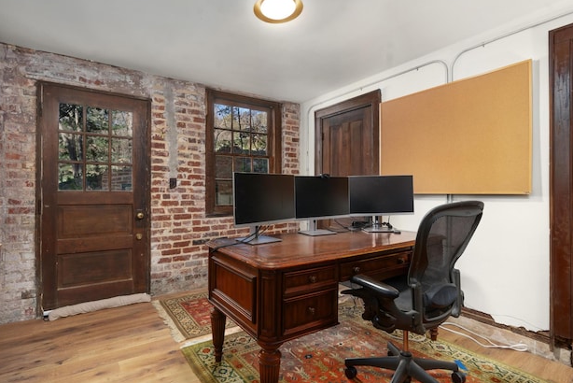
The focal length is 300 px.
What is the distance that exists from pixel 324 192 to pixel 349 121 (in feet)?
5.30

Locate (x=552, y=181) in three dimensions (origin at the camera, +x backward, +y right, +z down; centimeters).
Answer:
(-216, 187, -7)

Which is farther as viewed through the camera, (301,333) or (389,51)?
(389,51)

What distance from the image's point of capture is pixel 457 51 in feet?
8.89

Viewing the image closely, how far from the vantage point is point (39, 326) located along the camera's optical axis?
2.63 m

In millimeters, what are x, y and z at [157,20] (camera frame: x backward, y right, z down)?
(-2294, -988, -1307)

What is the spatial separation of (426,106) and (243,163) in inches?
90.9

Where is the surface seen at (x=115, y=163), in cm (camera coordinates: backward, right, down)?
(-315, -180, -29)

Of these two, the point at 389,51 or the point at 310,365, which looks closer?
the point at 310,365

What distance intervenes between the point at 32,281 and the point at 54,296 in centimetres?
23

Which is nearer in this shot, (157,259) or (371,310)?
(371,310)

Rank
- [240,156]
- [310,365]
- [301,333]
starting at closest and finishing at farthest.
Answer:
1. [301,333]
2. [310,365]
3. [240,156]

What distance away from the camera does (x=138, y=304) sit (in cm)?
317

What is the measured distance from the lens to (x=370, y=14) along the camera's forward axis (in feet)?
7.35

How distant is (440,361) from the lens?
6.22 ft

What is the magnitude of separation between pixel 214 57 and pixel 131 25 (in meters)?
0.77

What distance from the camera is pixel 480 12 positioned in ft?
7.35

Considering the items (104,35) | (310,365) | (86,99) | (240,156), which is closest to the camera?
(310,365)

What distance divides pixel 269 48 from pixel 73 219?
8.21 ft

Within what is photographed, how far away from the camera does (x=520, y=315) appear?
7.63 ft

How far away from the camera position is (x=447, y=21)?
2.34m

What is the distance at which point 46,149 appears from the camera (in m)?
2.81

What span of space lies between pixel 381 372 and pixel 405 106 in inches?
92.7
